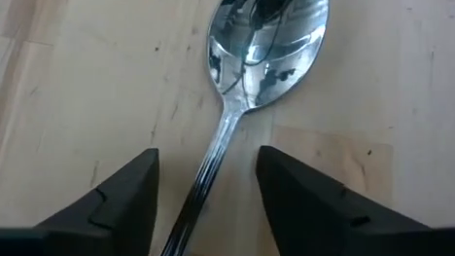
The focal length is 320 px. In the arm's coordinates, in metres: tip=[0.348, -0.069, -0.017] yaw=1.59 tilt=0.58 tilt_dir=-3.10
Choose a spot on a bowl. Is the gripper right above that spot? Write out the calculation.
Bowl: at (268, 19)
Going straight down, the gripper lands at: (210, 160)
Error right in the picture ≈ 0.020 m
Error up in the picture ≈ 0.046 m
Picture right, in the arm's axes = (cos(yaw), sin(yaw)) = (cos(1.59), sin(1.59)) = (-0.019, 1.000)
Picture up, in the arm's axes = (-sin(yaw), cos(yaw)) = (-1.000, -0.019)
Move = error right × picture right + error up × picture up = 0.020 × (-0.019, 1.000) + 0.046 × (-1.000, -0.019) = (-0.046, 0.019) m
New position = tip + move = (0.348, -0.069) + (-0.046, 0.019) = (0.302, -0.050) m
Distance to move = √((-0.046)² + 0.019²) = 0.050 m
Lined up (within 0.02 m)? 0.050 ≥ 0.02, so no
